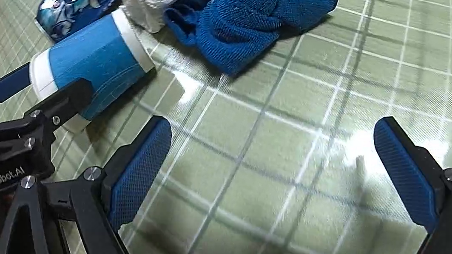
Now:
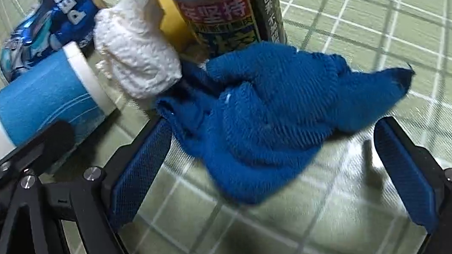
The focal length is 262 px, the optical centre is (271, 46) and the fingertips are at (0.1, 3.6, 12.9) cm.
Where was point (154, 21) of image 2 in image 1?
out of view
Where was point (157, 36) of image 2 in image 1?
out of view
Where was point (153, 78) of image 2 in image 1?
out of view
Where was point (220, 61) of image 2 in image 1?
out of view
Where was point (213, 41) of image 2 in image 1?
out of view
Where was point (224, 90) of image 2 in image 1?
out of view
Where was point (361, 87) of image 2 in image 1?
out of view
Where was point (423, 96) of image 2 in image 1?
[354, 12]
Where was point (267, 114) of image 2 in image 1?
[235, 1]
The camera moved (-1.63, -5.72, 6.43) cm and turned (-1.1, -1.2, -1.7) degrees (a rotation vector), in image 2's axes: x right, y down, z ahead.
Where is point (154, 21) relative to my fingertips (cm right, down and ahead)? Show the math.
In image 1: out of view, so can't triangulate
Depth by eye ≈ 10.9 cm
Right of the camera ≈ -5.2 cm
Down from the camera ≈ -1.1 cm
Offset = (right, down, depth) - fingertips = (-5.2, -1.1, 10.9) - (0.1, 3.6, 12.9) = (-5.3, -4.7, -2.0) cm
Between the fingers? no
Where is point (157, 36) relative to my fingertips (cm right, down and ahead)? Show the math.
In image 1: out of view, so can't triangulate
Depth by eye ≈ 11.1 cm
Right of the camera ≈ -5.2 cm
Down from the camera ≈ -0.5 cm
Offset = (right, down, depth) - fingertips = (-5.2, -0.5, 11.1) - (0.1, 3.6, 12.9) = (-5.3, -4.1, -1.8) cm
Between the fingers? no
